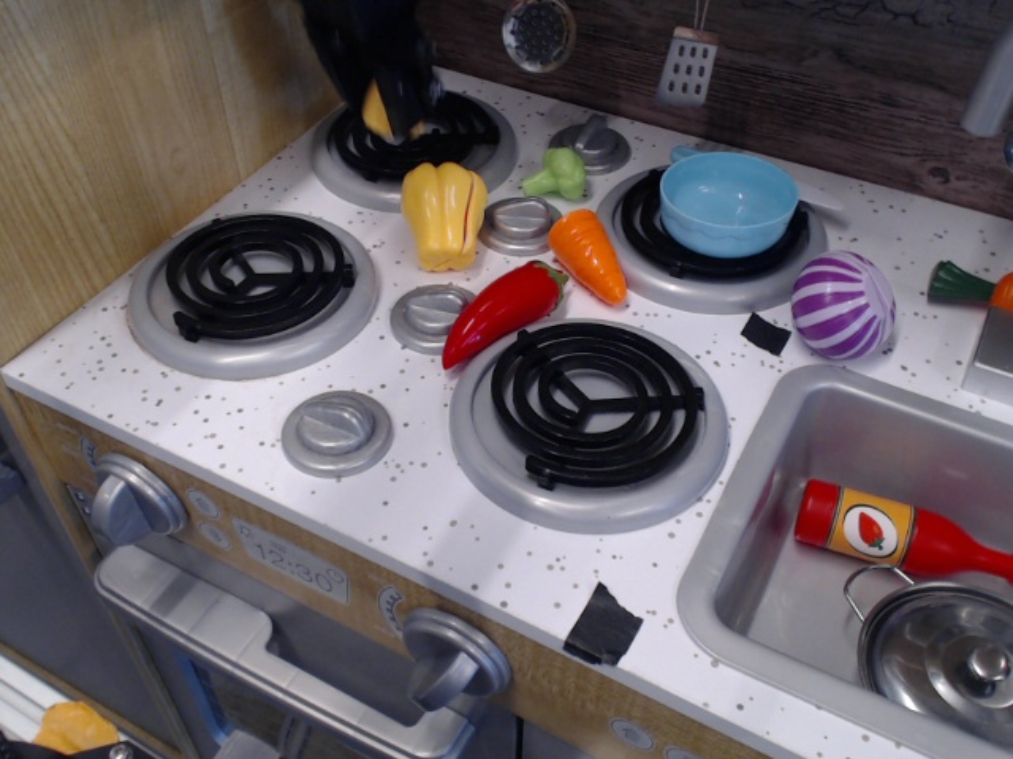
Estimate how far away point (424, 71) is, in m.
0.482
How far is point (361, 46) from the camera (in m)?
0.509
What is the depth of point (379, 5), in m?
0.479
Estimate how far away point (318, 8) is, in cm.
50.1
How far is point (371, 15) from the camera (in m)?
0.478
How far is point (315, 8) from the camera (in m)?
0.502
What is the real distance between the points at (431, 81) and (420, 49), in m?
0.017
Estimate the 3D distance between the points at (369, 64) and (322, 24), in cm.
3.4
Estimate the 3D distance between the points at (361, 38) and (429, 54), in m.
0.039
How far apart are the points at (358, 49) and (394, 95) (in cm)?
3.8
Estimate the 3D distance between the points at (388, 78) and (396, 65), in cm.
0.8
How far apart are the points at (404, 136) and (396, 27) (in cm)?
6.1
